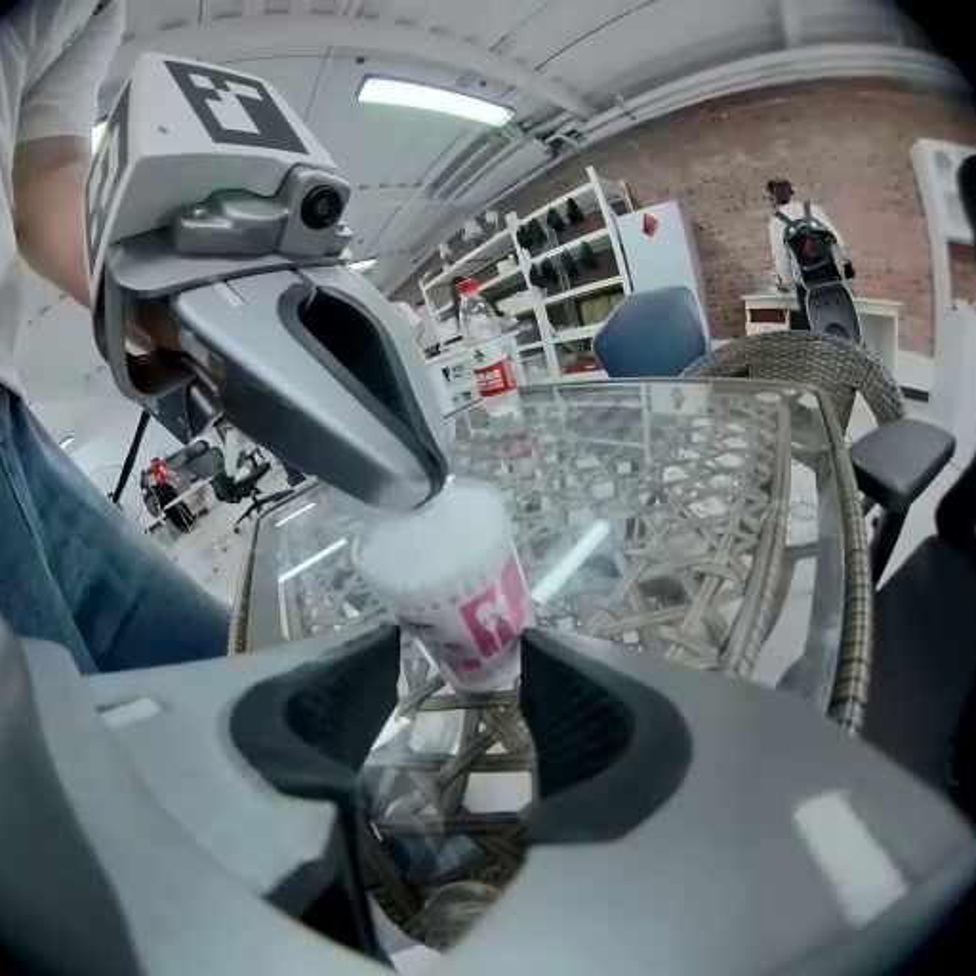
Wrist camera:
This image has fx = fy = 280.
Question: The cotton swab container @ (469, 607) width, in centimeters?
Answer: Just about 4.4cm.

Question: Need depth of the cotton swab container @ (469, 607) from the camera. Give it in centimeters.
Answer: Around 8.2cm.

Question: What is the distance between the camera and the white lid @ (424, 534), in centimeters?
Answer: Maybe 9.4cm.

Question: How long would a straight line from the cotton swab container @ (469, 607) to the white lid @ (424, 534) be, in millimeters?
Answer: ~28mm

